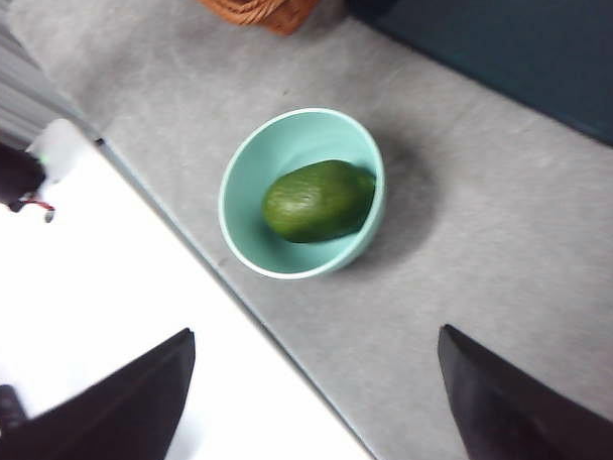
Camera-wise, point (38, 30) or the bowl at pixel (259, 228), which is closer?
bowl at pixel (259, 228)
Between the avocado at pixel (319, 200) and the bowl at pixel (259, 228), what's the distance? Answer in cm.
6.4
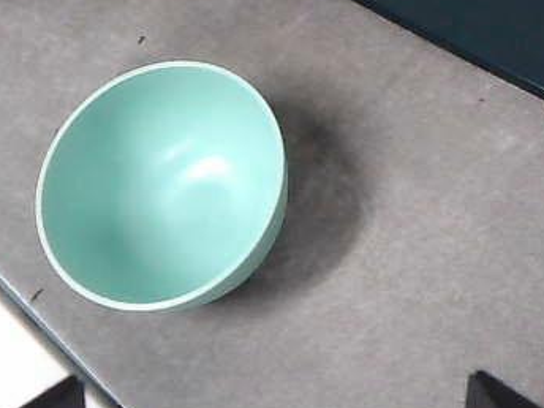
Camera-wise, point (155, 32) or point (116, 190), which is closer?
point (116, 190)
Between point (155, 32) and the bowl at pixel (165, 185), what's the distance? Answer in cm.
10.3
